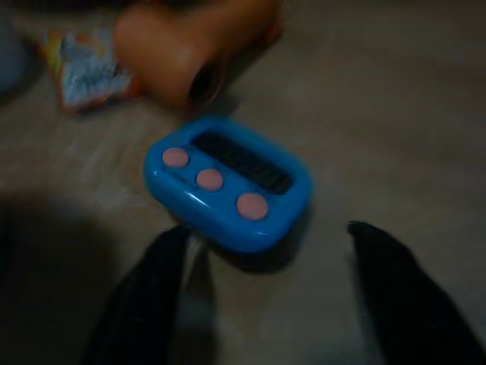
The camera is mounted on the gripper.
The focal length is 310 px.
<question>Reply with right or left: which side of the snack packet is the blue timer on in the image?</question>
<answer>Right</answer>
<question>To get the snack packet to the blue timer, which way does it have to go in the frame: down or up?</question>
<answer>Down</answer>
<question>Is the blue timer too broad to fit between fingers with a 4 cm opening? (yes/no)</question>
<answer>Yes</answer>
